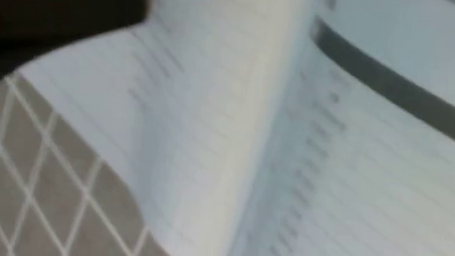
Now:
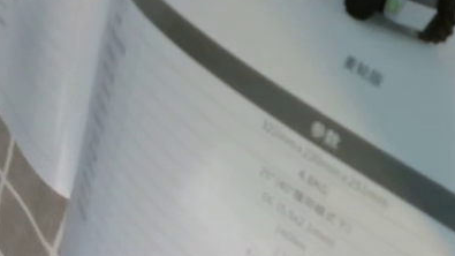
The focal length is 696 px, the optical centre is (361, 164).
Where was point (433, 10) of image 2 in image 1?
out of view
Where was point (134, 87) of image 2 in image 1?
[360, 163]
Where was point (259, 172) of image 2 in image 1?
out of view
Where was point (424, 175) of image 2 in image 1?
out of view
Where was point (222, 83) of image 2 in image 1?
out of view
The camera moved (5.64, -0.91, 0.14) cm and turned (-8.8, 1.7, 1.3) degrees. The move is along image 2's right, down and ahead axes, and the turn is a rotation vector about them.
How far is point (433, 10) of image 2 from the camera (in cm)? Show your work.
In image 1: out of view, so can't triangulate
Depth by eye ≈ 13.2 cm
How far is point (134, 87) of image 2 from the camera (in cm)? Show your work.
In image 1: (360, 163)
Lens distortion: small
Corrected for the turn = (360, 163) rotated by (8.8, -1.7, -1.3) degrees = (338, 55)
Parallax in x = 338 − 134 = 204 px
Pixels from centre = 338 − 361 = -23 px
Depth = (focal length × move right − pixels from centre × move ahead) ÷ parallax = (696 × 5.64 − (-23) × 0.14) ÷ 204 = (3925.44 − (-3.22)) ÷ 204 = 3928.66 ÷ 204 = 19.3 cm
